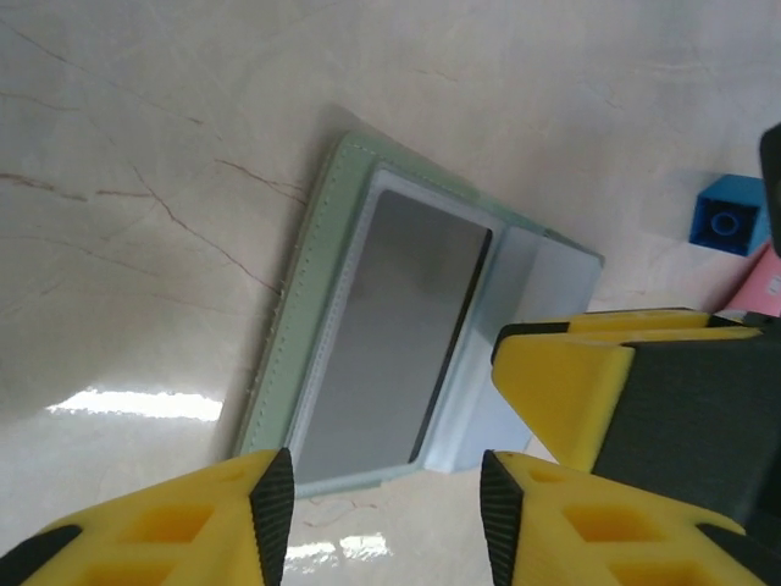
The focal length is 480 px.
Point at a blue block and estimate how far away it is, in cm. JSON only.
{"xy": [730, 222], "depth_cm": 26.9}
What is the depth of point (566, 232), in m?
0.199
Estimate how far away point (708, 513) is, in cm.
6.4
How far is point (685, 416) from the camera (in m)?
0.105
